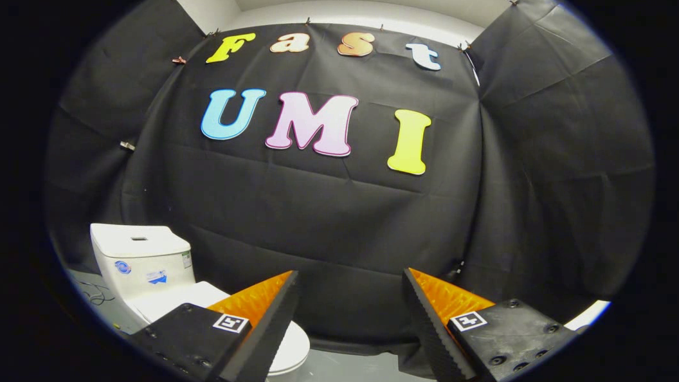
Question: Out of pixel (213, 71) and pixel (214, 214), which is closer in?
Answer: pixel (214, 214)

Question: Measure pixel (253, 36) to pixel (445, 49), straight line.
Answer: 128.2 cm

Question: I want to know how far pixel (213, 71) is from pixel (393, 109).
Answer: 110.0 cm

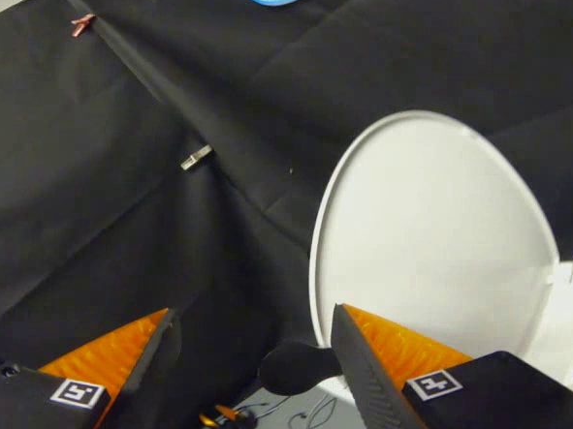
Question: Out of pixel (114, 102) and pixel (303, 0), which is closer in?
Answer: pixel (303, 0)

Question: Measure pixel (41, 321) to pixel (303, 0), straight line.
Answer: 112.8 cm

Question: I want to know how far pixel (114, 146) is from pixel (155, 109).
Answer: 21.5 cm

